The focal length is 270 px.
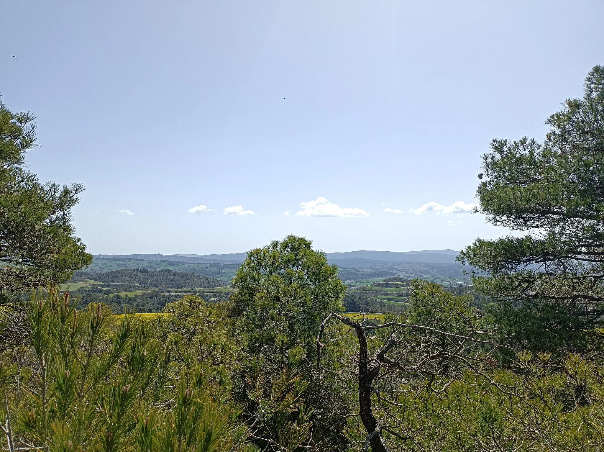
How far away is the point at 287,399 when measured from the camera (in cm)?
170

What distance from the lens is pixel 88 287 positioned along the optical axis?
64.2 metres

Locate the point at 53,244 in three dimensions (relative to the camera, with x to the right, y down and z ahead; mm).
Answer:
(-5721, 431, 6262)

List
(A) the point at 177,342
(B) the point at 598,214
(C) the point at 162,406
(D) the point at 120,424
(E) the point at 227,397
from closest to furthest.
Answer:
(D) the point at 120,424 < (C) the point at 162,406 < (E) the point at 227,397 < (A) the point at 177,342 < (B) the point at 598,214

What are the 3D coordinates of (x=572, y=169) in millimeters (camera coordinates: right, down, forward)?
(5839, -1212, 5875)

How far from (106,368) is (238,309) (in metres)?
7.80

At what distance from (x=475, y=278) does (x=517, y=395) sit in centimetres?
639

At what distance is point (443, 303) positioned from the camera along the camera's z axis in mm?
6039

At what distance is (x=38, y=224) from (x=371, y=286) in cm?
7353

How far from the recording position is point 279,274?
22.0 ft

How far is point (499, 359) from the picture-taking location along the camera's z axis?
5.71 meters

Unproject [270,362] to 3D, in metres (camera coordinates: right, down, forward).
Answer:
(-0.66, 2.82, 5.63)

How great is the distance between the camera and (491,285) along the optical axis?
22.1 ft

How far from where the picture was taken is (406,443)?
2.28m

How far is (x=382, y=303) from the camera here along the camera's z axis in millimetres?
38281

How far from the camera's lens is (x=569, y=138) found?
277 inches

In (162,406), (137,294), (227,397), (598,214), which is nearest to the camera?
(162,406)

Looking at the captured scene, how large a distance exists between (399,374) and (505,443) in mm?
741

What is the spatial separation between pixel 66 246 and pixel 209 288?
248ft

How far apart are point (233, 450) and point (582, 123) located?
31.9 feet

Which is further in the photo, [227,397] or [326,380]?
[326,380]

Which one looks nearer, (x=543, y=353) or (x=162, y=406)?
(x=162, y=406)
